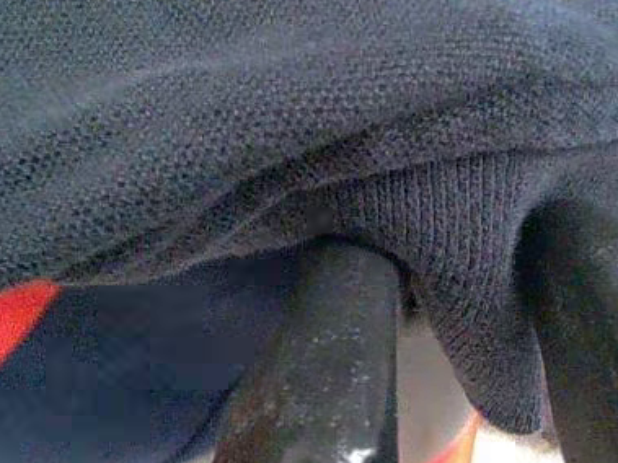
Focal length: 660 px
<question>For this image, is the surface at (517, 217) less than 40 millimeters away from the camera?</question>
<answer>no</answer>
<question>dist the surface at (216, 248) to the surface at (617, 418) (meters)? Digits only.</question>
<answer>0.051</answer>
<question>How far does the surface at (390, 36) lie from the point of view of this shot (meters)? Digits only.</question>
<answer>0.075</answer>
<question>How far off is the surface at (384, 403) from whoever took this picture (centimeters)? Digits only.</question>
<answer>5.9</answer>
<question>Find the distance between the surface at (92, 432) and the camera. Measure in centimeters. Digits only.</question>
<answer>13.9</answer>
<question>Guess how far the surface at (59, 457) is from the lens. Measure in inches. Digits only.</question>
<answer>5.5</answer>
